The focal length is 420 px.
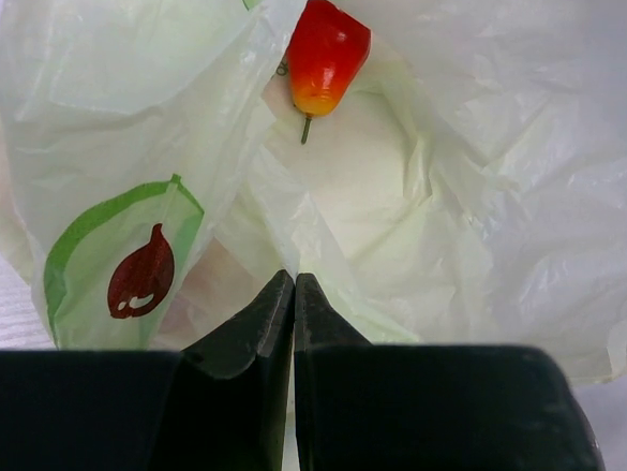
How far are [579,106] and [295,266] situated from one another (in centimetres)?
24.5

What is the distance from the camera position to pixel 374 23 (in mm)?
284

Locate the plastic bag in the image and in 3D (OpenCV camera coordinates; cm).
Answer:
(476,182), at (12.6, -4.0, 32.2)

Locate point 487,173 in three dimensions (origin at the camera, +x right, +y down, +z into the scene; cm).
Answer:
(13.1, -4.7, 31.6)

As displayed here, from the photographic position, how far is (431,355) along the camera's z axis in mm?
34

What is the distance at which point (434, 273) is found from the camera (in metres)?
0.320

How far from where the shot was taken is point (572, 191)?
286 millimetres

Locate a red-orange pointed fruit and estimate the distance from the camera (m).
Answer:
(326, 57), 0.282 m

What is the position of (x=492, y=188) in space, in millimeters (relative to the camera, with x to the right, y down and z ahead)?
(135, -36, 315)

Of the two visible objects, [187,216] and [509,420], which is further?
[187,216]

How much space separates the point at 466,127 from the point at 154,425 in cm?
32.2

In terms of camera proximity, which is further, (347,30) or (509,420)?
(347,30)

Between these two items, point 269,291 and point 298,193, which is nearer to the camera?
point 269,291

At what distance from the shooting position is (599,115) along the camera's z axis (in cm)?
27.6

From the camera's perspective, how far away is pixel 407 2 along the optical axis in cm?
26.9

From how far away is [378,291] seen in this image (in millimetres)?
299

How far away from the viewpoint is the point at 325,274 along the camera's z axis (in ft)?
0.539

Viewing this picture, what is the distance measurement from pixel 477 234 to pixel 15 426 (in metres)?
0.329

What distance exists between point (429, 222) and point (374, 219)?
0.154 ft
